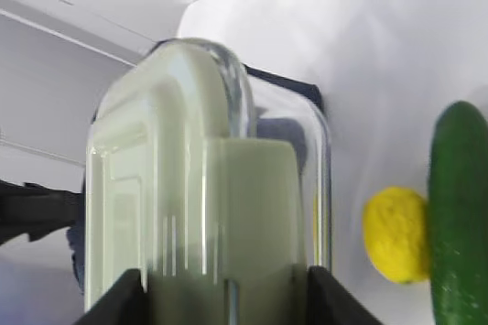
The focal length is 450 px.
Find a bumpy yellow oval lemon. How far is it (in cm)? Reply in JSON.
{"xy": [395, 214], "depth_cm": 30.1}
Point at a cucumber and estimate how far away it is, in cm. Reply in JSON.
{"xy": [470, 235], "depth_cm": 25.7}
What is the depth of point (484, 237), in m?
0.254
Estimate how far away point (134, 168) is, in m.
0.134
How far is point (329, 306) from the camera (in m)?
0.094
